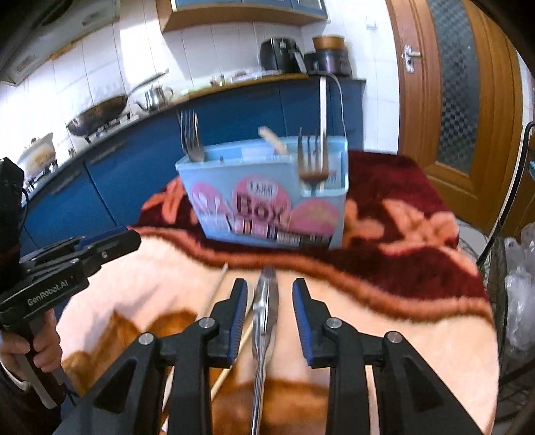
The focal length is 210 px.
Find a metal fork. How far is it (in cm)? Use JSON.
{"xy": [313, 172], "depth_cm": 15.5}
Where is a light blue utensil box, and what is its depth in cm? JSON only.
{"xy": [247, 195], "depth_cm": 20.6}
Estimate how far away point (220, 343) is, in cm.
6.8
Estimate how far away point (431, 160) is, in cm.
92.0
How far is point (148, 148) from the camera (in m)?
0.59
